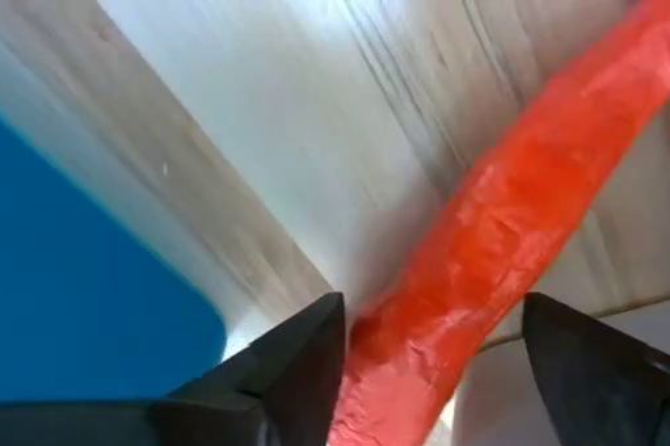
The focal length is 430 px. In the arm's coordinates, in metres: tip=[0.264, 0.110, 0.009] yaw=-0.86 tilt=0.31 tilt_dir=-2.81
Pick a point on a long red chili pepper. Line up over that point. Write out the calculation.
Long red chili pepper: at (512, 217)
Going straight down, the gripper lands at: (434, 314)
Error right in the image ≈ 0.015 m
Error up in the image ≈ 0.032 m
Image right, in the arm's axes = (cos(yaw), sin(yaw)) = (cos(-0.86), sin(-0.86)) = (0.652, -0.758)
Image up, in the arm's axes = (-sin(yaw), cos(yaw)) = (0.758, 0.652)
Move = error right * image right + error up * image up = 0.015 * (0.652, -0.758) + 0.032 * (0.758, 0.652) = (0.034, 0.009) m
Goal = tip + move = (0.264, 0.110) + (0.034, 0.009) = (0.298, 0.119) m
Distance to move = sqrt(0.034^2 + 0.009^2) = 0.035 m
Lined up already (within 0.02 m)? 0.035 >= 0.02, so no
